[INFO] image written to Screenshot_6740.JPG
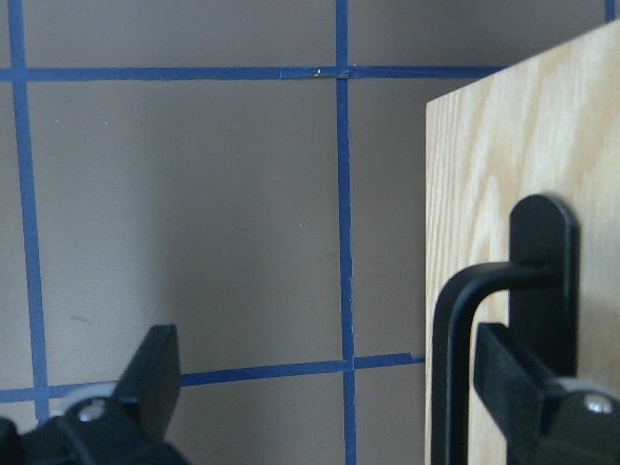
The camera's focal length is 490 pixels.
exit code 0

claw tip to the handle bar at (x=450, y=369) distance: 3.9 cm
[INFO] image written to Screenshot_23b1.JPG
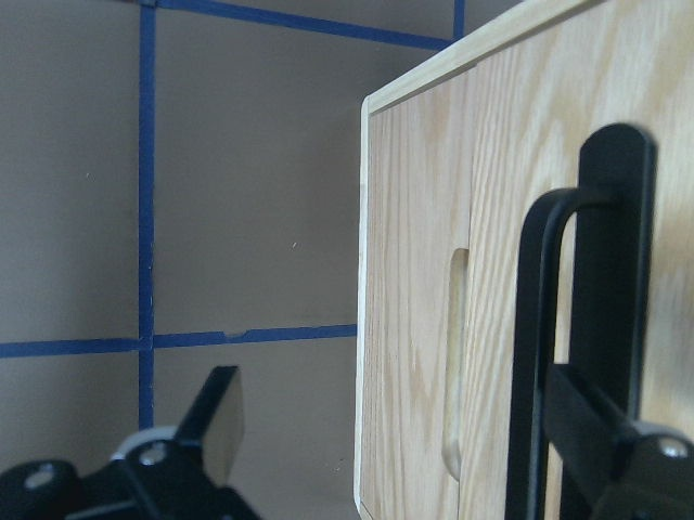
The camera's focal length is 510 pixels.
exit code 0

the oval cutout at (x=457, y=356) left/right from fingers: right 4.0 cm
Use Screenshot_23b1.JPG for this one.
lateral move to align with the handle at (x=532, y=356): right 4.3 cm
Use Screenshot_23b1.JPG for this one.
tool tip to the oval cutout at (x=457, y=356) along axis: 10.6 cm
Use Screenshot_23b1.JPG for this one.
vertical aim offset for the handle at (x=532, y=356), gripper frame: up 0.8 cm
